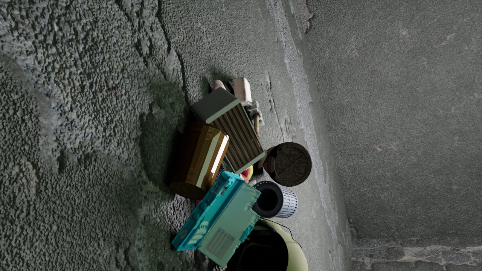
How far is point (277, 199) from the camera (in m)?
1.317
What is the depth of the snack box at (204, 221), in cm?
99.9
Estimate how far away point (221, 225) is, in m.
0.842
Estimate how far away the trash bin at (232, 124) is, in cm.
105.1
